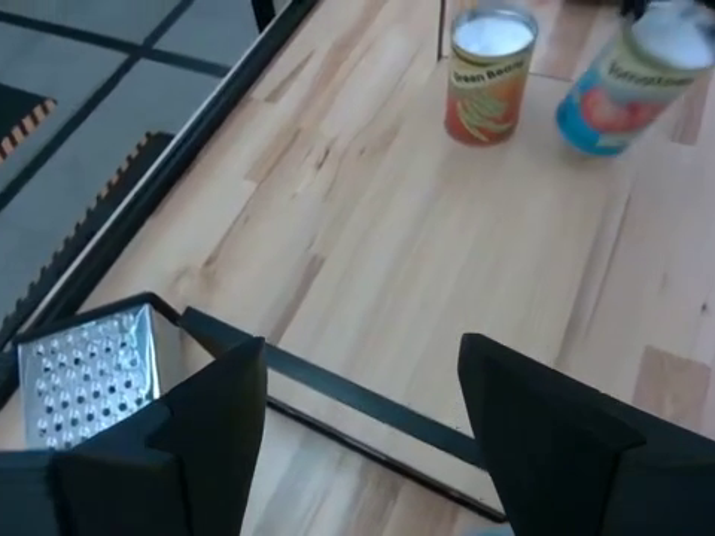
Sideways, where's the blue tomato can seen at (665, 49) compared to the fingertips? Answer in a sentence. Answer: The lateral move that lines the hand up with the blue tomato can seen at (665, 49) is 8.5 inches to the right.
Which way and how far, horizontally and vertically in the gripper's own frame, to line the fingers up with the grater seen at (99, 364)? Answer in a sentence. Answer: The alignment correction needed for the grater seen at (99, 364) in the gripper frame is 7.2 inches to the left and 5.6 inches down.
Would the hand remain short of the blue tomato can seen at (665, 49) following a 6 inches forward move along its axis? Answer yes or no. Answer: Yes.
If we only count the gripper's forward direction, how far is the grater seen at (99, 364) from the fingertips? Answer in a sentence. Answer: Along the tool axis, the grater seen at (99, 364) sits beyond the tool tip by 9.3 inches.
